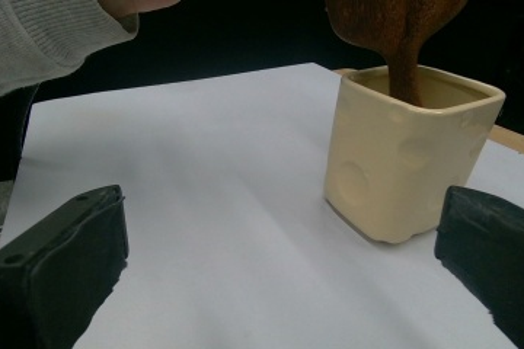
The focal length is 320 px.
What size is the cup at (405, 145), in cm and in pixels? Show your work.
Physical size: about 13.6 cm
Edges: (377, 238), (429, 67)
Apparent size = sqrt((429 - 377)^2 + (238 - 67)^2) = 179 px
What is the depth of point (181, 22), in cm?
79.2
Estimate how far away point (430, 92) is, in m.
0.240
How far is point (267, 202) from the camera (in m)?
0.278
